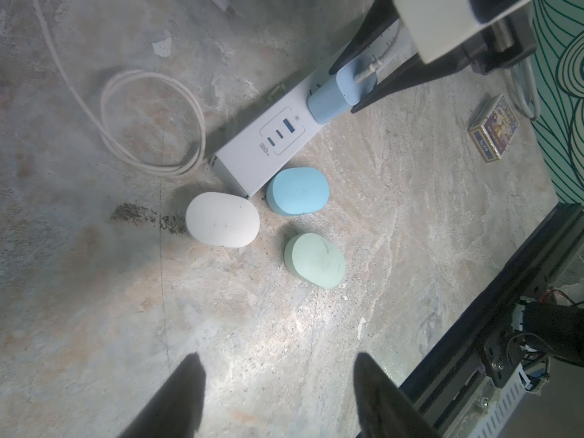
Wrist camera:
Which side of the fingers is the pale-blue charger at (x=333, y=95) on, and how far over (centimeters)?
right: 4.5
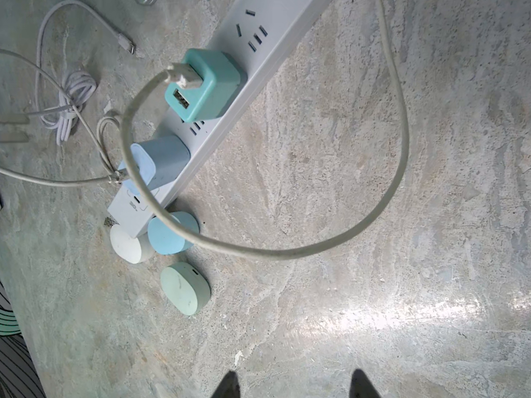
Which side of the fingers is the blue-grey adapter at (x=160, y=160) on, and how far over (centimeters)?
left: 11.2
